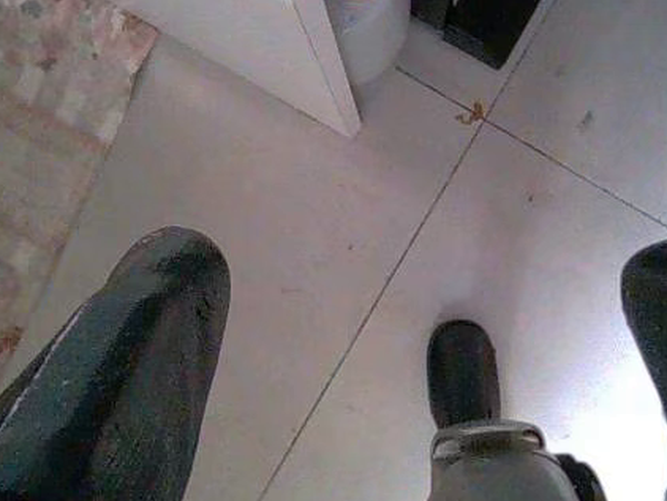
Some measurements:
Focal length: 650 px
Measure how far the tiled floor @ (353,239) and the point at (89,345) are from each other.
59 cm
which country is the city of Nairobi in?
Kenya
Say how far the point at (560,52) is from the point at (291,8).
42 cm
If I'm looking through this camera, how far away is the tiled floor @ (353,239)?
66 cm
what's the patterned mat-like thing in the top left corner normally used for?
covering the floor
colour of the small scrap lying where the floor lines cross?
orange-brown
Between the point at (560,52) and the point at (157,340), which is nearer the lens?
the point at (157,340)
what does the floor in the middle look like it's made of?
It looks like large smooth tiles with thin dark joints.
